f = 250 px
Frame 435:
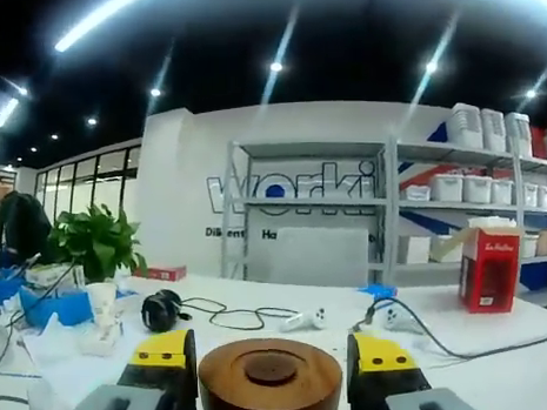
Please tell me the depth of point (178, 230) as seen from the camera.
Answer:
2.92 metres
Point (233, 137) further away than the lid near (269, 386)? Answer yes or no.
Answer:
yes
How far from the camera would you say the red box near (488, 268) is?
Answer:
0.50 metres
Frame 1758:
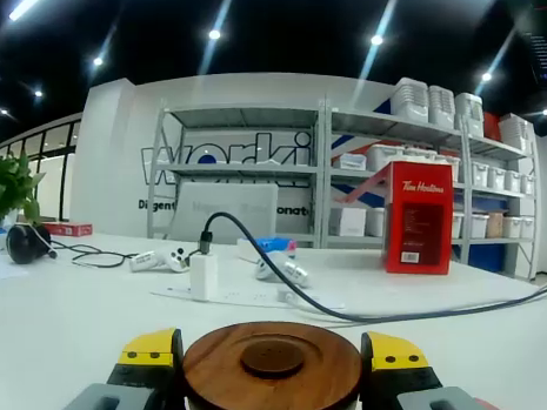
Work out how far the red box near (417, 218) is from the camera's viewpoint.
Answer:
0.50 metres
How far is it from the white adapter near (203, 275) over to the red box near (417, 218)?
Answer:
0.47 metres
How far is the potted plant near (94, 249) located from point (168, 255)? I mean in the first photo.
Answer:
2.50 metres
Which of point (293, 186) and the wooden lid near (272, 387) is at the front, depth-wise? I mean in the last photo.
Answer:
the wooden lid near (272, 387)
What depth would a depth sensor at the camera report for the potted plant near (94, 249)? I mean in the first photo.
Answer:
0.54 metres
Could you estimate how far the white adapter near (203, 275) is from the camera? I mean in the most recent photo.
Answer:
0.33 metres
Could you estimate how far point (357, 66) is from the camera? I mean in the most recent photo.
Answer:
2.52 metres
